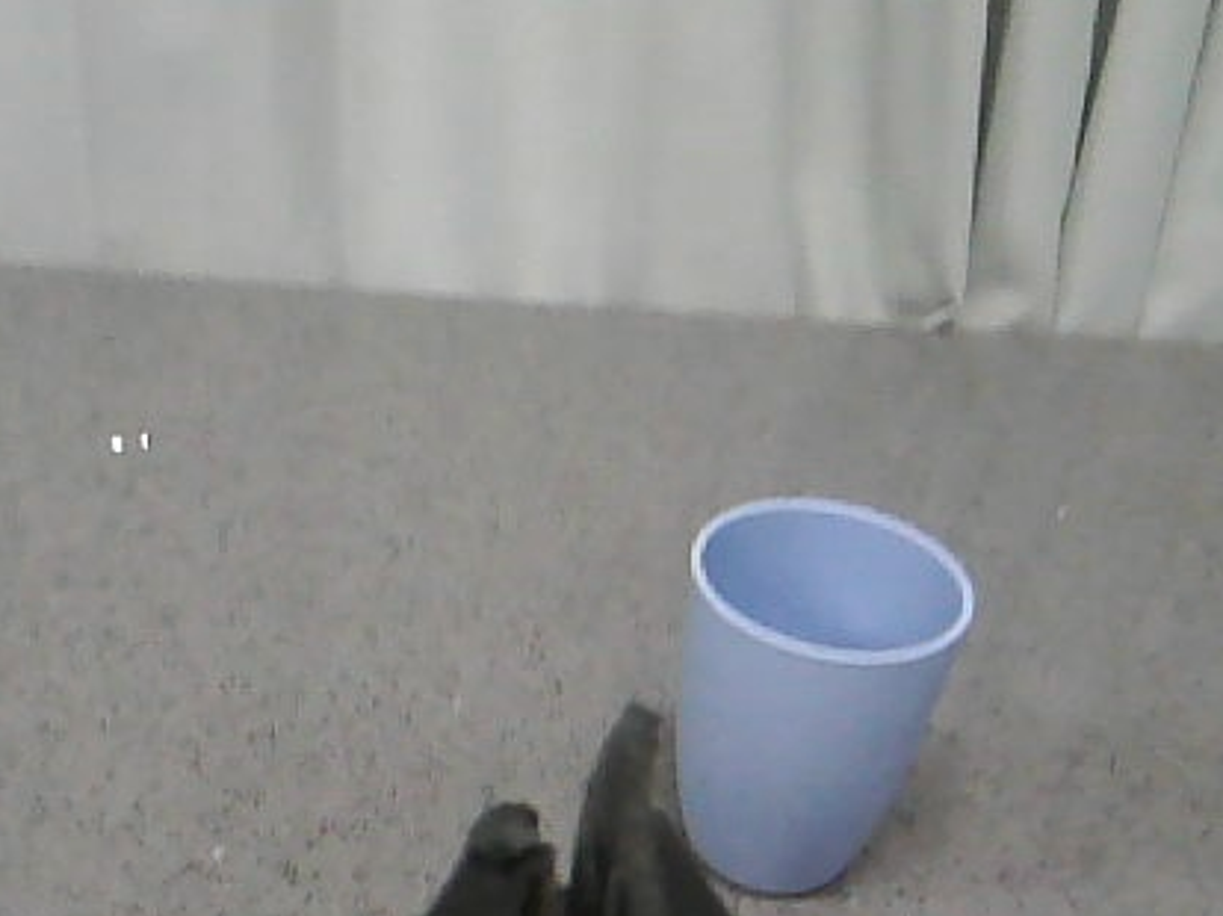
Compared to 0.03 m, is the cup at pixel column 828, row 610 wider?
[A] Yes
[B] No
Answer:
A
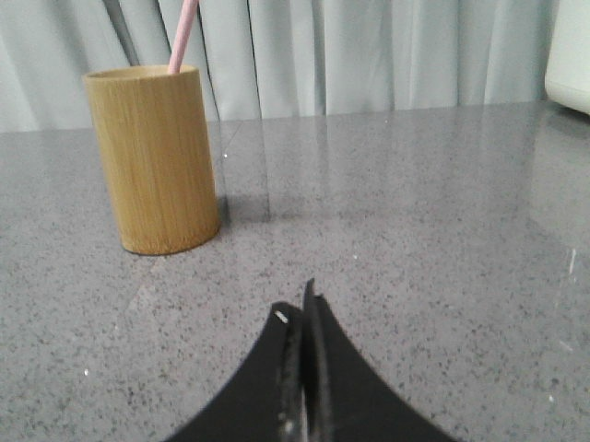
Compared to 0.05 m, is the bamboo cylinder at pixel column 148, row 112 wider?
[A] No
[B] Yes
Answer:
B
